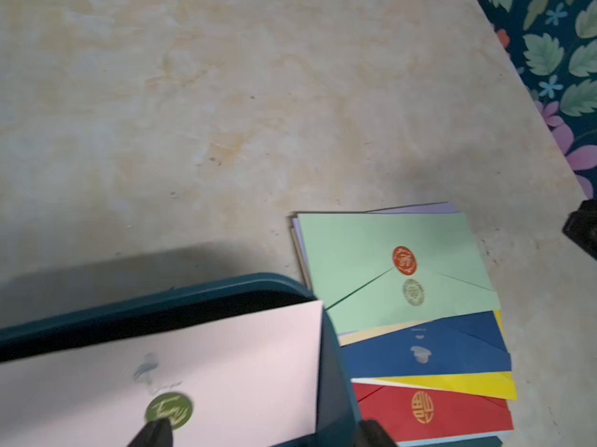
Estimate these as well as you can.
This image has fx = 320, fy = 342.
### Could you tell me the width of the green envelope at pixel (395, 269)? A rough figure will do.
11 cm

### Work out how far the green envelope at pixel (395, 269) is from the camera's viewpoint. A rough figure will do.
33 cm

